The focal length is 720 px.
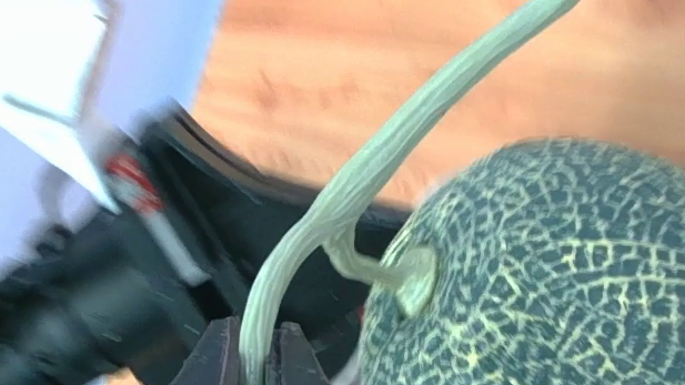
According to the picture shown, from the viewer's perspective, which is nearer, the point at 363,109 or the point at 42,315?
the point at 42,315

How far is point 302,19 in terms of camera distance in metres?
0.717

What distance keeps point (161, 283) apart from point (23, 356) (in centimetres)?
6.3

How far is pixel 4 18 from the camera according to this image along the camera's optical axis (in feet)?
0.745

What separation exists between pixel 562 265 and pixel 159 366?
16.1 centimetres

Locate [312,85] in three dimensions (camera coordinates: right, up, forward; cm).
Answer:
(-3.1, 10.0, 69.0)

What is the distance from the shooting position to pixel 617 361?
16.8cm

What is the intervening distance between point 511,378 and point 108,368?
0.520 ft

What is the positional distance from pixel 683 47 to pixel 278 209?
361mm

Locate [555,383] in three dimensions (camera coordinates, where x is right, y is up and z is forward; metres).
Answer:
(0.049, -0.045, 0.170)

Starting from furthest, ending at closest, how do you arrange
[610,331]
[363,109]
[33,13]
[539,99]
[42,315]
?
[363,109] → [539,99] → [42,315] → [33,13] → [610,331]

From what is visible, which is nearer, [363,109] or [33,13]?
[33,13]

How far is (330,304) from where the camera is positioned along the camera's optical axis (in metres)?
0.279

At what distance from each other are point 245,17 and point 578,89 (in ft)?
1.206

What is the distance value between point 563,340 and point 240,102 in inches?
23.84

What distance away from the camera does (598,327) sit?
6.72 inches

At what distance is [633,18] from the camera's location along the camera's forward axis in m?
0.534

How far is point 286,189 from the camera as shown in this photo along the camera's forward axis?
283mm

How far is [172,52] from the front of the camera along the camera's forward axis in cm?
80.3

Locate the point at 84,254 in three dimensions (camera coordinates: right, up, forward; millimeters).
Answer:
(-96, -23, 257)

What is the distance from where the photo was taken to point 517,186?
0.637 feet

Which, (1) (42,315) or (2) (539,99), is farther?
(2) (539,99)

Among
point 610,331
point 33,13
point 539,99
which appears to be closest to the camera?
point 610,331
